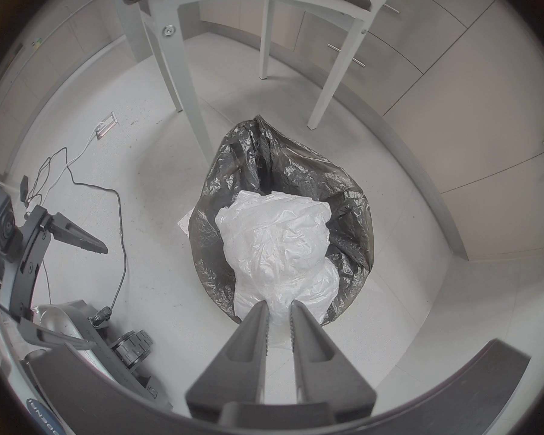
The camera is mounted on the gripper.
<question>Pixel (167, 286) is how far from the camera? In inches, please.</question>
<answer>13.7 in.</answer>
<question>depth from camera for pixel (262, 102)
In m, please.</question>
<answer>0.507 m.</answer>
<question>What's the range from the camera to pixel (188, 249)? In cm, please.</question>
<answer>37.8 cm.</answer>
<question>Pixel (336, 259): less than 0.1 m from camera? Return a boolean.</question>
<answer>False</answer>
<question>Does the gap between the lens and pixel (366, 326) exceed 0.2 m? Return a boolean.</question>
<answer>True</answer>
